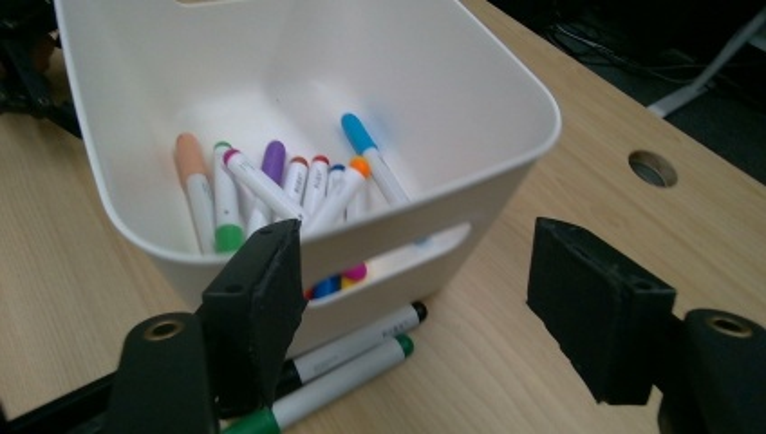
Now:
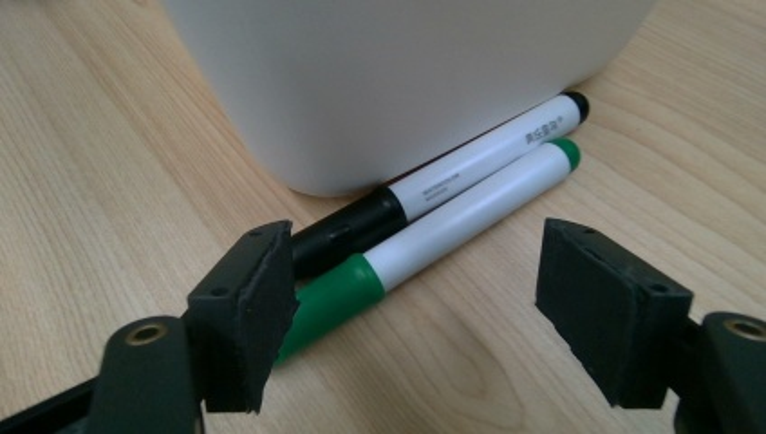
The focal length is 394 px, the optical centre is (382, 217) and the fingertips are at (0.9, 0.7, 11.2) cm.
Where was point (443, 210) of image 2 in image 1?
[324, 378]
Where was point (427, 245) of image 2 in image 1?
[312, 400]
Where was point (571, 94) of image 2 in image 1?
[415, 305]
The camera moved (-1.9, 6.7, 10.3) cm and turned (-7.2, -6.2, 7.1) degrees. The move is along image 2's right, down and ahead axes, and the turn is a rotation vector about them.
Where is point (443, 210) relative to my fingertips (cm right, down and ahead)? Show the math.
Same point in image 1: (324, 378)
Lens distortion: small
Corrected for the turn = (324, 378) rotated by (7.2, 6.2, -7.1) degrees = (385, 325)
Parallax in y = 325 - 210 = 115 px
Pixels from centre = 325 - 217 = 108 px
Depth = (focal length · move down - pixels from centre · move ahead) / parallax = (394 · 6.7 - 108 · 10.3) / 115 = (2639.8 - 1112.4) / 115 = 1527.4 / 115 = 13.3 cm
Right of the camera = (x - centre x) · depth / focal length = (443 - 382) · 13.3 / 394 = 2.1 cm
Down from the camera = (y - centre y) · depth / focal length = (210 - 217) · 13.3 / 394 = -0.2 cm
Offset = (right, down, depth) - fingertips = (2.1, -0.2, 13.3) - (0.9, 0.7, 11.2) = (1.2, -0.9, 2.1) cm
Between the fingers? no
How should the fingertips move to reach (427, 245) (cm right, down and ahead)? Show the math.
Same point in image 1: (312, 400)
Lens distortion: small
Corrected for the turn = (312, 400) rotated by (7.2, 6.2, -7.1) degrees = (376, 346)
Parallax in y = 346 - 245 = 101 px
Pixels from centre = 346 - 217 = 129 px
Depth = (focal length · move down - pixels from centre · move ahead) / parallax = (394 · 6.7 - 129 · 10.3) / 101 = (2639.8 - 1328.7) / 101 = 1311.1 / 101 = 13.0 cm
Right of the camera = (x - centre x) · depth / focal length = (427 - 382) · 13.0 / 394 = 1.5 cm
Down from the camera = (y - centre y) · depth / focal length = (245 - 217) · 13.0 / 394 = 0.9 cm
Offset = (right, down, depth) - fingertips = (1.5, 0.9, 13.0) - (0.9, 0.7, 11.2) = (0.6, 0.2, 1.8) cm
Between the fingers? no
